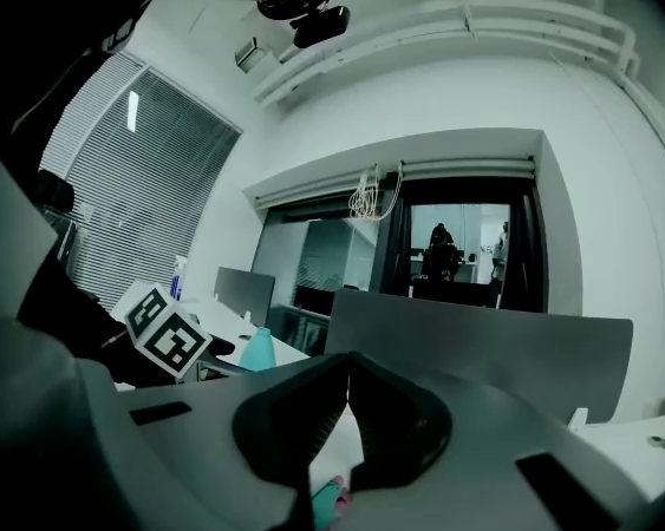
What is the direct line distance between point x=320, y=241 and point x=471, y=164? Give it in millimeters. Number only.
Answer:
1204
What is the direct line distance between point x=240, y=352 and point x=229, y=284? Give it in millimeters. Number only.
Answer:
678
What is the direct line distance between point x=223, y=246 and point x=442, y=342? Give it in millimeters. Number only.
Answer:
1745
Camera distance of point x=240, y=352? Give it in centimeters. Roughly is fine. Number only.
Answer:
48
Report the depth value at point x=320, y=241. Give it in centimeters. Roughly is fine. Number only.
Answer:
153
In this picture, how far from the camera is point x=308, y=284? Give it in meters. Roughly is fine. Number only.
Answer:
1.48
